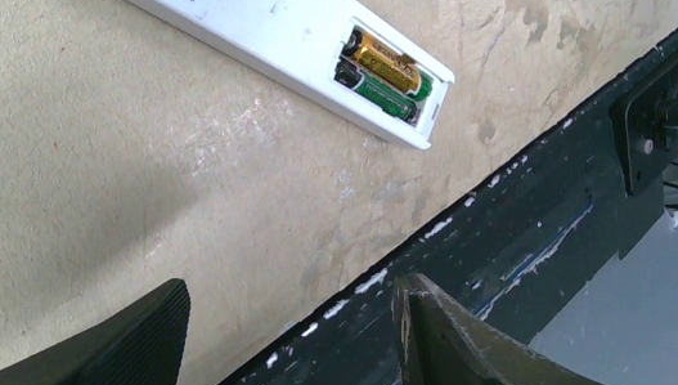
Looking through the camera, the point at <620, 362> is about 17 inches away.
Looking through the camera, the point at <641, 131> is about 14 inches away.
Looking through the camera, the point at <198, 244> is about 8 inches away.
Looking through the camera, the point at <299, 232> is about 9 inches away.
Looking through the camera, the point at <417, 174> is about 10 inches away.
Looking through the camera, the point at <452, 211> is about 11 inches away.
